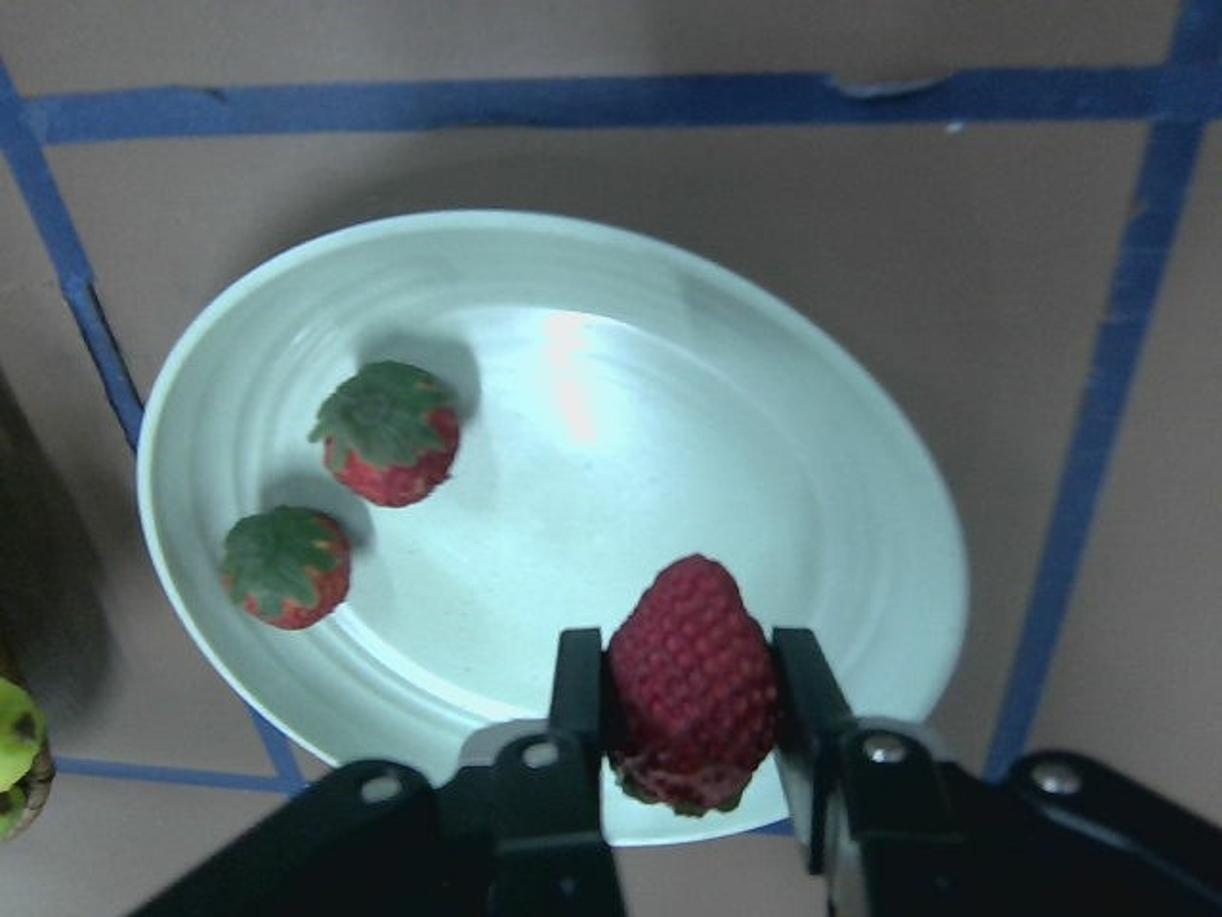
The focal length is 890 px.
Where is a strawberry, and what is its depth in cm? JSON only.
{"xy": [690, 658], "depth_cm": 13.5}
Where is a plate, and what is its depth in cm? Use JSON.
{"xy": [655, 411], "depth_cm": 20.6}
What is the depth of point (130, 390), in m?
0.228
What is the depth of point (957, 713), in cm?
26.2
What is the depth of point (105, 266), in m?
0.208
